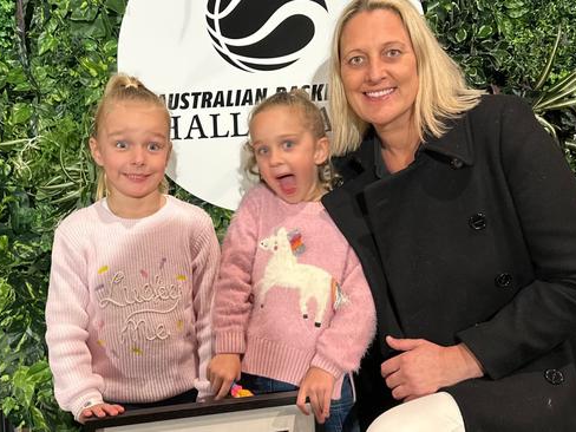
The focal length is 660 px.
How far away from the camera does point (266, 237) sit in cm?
162

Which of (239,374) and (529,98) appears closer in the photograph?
(239,374)

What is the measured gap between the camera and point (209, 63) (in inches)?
77.9

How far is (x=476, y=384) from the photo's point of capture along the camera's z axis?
141cm

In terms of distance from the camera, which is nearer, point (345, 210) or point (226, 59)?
point (345, 210)

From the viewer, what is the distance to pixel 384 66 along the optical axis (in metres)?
1.52

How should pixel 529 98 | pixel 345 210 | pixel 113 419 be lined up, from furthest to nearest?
pixel 529 98 → pixel 345 210 → pixel 113 419

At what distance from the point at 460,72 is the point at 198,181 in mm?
810

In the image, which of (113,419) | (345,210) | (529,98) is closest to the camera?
(113,419)

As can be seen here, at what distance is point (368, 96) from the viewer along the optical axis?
61.5 inches

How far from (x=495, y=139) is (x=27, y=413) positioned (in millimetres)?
1617

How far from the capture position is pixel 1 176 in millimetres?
2047

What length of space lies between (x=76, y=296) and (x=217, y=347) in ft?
1.15

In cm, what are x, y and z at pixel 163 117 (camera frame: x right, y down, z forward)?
(-30, -23, 156)

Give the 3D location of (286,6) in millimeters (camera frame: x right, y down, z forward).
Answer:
(-5, -625, 1960)

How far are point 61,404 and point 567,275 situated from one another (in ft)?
3.74

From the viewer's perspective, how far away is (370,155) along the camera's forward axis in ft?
5.55

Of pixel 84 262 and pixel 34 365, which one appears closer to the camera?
pixel 84 262

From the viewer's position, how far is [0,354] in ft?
6.78

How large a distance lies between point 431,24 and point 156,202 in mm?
962

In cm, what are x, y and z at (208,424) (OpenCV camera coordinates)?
(-17, 44, 140)

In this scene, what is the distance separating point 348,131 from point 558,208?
1.88ft

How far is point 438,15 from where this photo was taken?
6.32 ft
